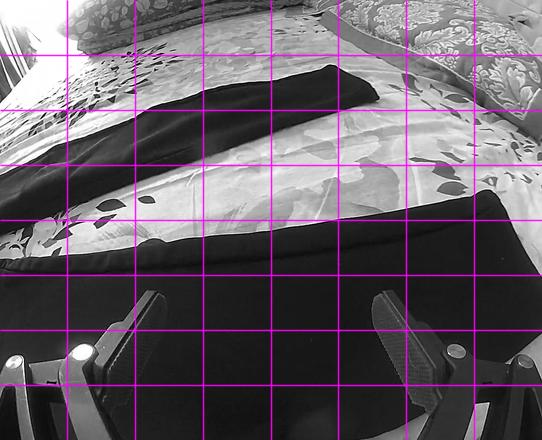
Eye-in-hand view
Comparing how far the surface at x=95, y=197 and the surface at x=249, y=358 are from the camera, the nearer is the surface at x=249, y=358.
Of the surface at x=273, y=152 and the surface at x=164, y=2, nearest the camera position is the surface at x=273, y=152.
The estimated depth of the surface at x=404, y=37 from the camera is 15 inches.
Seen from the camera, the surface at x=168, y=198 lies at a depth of 10 inches.
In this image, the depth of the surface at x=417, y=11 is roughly 15 inches.
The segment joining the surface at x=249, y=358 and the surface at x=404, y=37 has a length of 22 inches.
